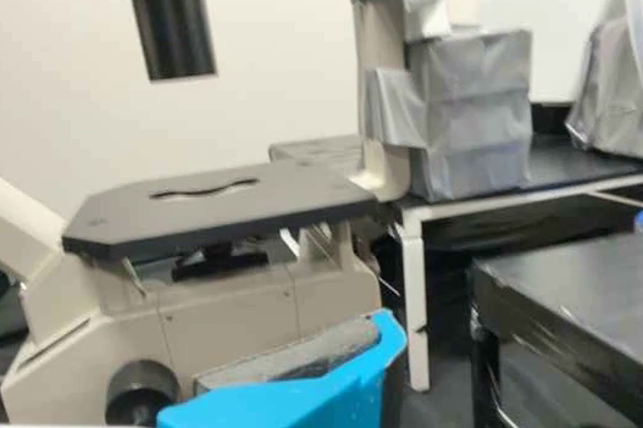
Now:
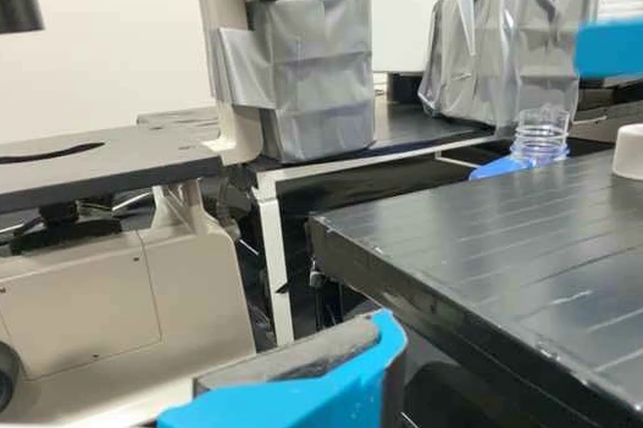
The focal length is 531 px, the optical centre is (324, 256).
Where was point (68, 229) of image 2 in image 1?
[223, 260]
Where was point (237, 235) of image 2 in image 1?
[378, 273]
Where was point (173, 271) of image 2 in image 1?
[319, 306]
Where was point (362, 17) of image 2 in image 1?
[523, 53]
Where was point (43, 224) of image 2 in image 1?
[202, 256]
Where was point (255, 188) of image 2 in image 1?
[400, 226]
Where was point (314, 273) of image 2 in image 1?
[476, 326]
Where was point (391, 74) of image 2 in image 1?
[532, 105]
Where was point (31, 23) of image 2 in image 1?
[207, 67]
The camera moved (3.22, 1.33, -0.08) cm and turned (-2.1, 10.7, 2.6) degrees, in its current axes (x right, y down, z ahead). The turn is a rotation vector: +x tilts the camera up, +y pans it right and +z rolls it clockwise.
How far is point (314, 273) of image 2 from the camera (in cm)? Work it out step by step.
In image 1: (476, 326)
Lens distortion: small
Corrected for the turn = (476, 326) rotated by (2.1, -10.7, -2.6) degrees = (375, 300)
Parallax in x = 375 - 314 = 61 px
Pixels from centre = 375 - 324 = 51 px
Depth = (focal length × move right - pixels from centre × move ahead) / parallax = (531 × 3.22 - 51 × (-0.08)) / 61 = (1709.82 - (-4.08)) / 61 = 1713.9 / 61 = 28.1 cm
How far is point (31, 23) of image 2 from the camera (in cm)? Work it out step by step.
In image 1: (207, 67)
Lens distortion: small
Corrected for the turn = (207, 67) rotated by (2.1, -10.7, -2.6) degrees = (85, 40)
Parallax in x = 85 - 31 = 54 px
Pixels from centre = 85 - 324 = -239 px
Depth = (focal length × move right - pixels from centre × move ahead) / parallax = (531 × 3.22 - (-239) × (-0.08)) / 54 = (1709.82 - 19.12) / 54 = 1690.7 / 54 = 31.3 cm
